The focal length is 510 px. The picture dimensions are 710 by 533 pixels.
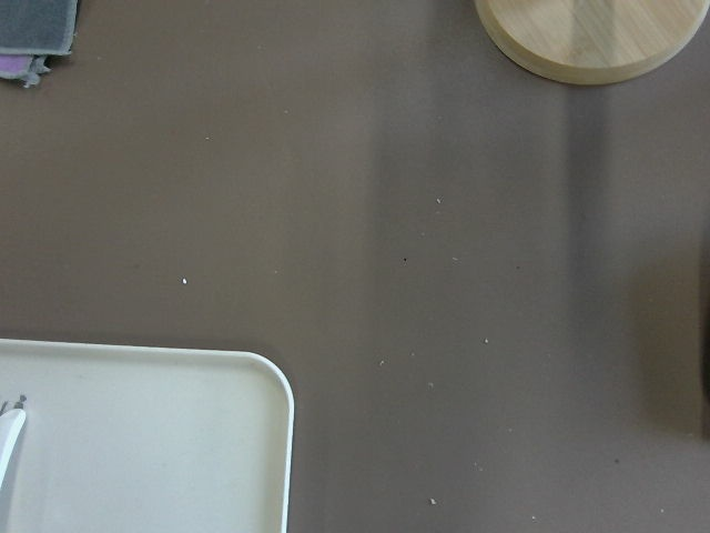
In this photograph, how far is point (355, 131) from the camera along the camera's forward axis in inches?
13.74

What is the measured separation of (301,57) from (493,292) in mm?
212

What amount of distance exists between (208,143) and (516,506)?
0.307m

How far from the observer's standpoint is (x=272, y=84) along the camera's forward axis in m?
0.365

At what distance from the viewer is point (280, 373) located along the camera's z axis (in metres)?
0.317

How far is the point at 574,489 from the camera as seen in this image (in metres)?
0.291

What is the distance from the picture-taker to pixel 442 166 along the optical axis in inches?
13.21

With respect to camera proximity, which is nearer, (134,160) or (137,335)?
(137,335)

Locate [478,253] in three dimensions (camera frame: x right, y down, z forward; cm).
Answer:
(7.7, -0.7, 32.2)

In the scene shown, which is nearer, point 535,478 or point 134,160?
point 535,478

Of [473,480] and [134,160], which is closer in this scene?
[473,480]

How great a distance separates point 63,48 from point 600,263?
1.356 feet

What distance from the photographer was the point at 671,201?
310mm

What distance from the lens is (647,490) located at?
0.285 metres

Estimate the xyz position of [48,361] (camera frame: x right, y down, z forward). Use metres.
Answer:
(-0.210, 0.066, 0.349)

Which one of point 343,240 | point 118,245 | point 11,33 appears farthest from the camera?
point 11,33

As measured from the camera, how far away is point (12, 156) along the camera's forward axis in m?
0.386

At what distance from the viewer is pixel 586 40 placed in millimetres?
323

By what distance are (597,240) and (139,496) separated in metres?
0.327

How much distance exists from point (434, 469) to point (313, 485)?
74 millimetres

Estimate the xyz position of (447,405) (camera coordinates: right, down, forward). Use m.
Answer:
(0.055, 0.085, 0.309)

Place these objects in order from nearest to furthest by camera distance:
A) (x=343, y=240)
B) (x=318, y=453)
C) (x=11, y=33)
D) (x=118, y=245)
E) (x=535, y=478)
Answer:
(x=535, y=478) → (x=318, y=453) → (x=343, y=240) → (x=118, y=245) → (x=11, y=33)

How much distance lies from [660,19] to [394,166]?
0.188 m
